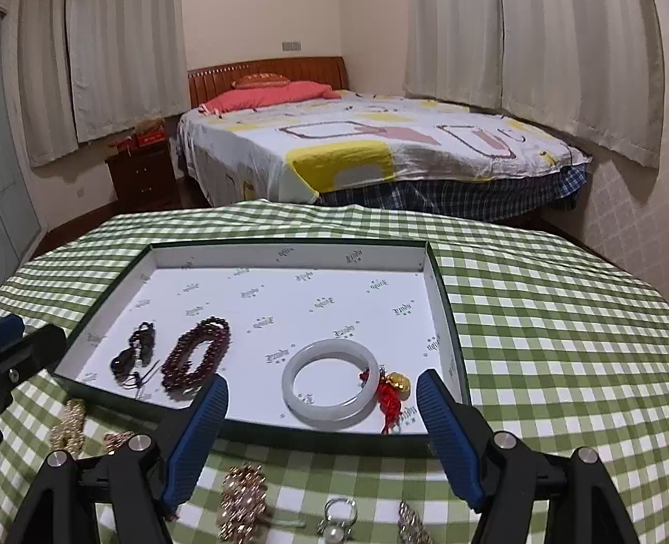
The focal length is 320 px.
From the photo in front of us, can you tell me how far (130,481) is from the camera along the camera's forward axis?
0.049 meters

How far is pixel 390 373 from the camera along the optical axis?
225 millimetres

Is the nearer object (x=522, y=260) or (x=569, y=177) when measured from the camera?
(x=522, y=260)

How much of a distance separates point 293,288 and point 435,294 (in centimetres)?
13.8

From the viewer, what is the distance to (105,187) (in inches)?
76.92

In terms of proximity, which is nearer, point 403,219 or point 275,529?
point 275,529

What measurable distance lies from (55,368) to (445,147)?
2.742ft

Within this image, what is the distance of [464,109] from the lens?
4.938 feet

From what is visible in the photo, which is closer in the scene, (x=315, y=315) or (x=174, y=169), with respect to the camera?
(x=315, y=315)

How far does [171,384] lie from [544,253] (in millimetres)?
499

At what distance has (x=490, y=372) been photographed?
8.69 inches

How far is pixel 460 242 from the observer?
17.00 inches

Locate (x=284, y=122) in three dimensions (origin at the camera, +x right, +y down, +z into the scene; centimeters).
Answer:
(-14.4, -45.4, 87.5)

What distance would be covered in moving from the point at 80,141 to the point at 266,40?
1.664 m

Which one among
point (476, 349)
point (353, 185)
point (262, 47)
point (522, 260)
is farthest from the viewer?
point (262, 47)

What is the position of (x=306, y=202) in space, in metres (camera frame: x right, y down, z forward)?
(-0.049, -0.124, 0.552)

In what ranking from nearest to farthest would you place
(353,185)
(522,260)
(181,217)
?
(522,260), (181,217), (353,185)

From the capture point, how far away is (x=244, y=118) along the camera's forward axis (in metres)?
1.275

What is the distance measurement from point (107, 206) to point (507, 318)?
268.5 cm

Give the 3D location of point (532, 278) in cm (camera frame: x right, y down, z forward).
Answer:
(23.3, 0.4, 32.2)

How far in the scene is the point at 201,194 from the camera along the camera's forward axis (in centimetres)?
207.2

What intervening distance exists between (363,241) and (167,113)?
232.7 centimetres

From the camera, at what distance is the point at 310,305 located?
11.50 inches
